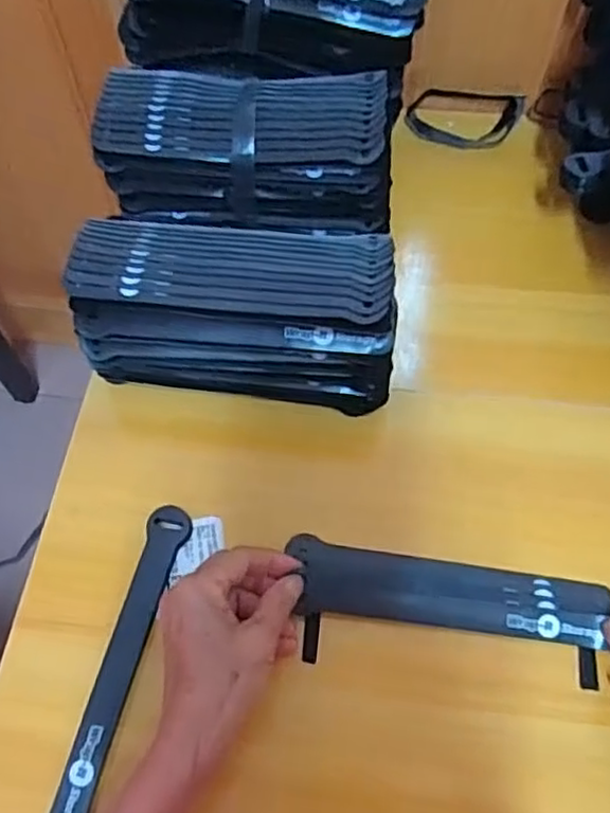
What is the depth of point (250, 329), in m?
0.427
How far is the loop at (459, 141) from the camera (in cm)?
61.5
